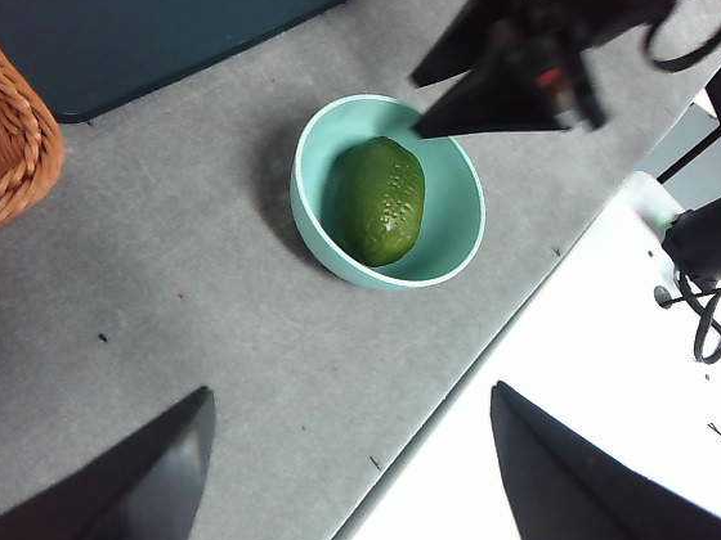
Camera-to-grey table at (192, 324) range, in mm? Answer in a sentence.
The distance between the lens and the grey table at (192, 324) is 313 mm.
Camera-to-pixel (543, 35) range, in mm? Answer in a sentence.
The distance between the lens and pixel (543, 35) is 290 mm.
Camera-to-avocado at (380, 199) range, in mm? Answer in a sentence.
The distance between the lens and the avocado at (380, 199) is 338 mm.
Camera-to-teal bowl at (321, 144) range, in mm? Answer in a sentence.
The distance between the lens and the teal bowl at (321, 144) is 357 mm.
Camera-to-dark tray at (166, 17) range, in mm? Answer in a sentence.
The distance between the lens and the dark tray at (166, 17) is 366 mm.
Camera-to-pixel (694, 14) range, in mm? Answer in a sentence.
The distance between the lens and pixel (694, 14) is 670 mm.
Compare the depth of pixel (303, 298) and pixel (493, 232); which is closer to the camera? Answer in a sentence.
When pixel (303, 298) and pixel (493, 232) are compared by distance to the camera, the closer is pixel (303, 298).
Give me the depth of pixel (489, 378). Use mm. Answer in a sentence.
The distance from the camera to pixel (489, 378) comes out to 385 mm.
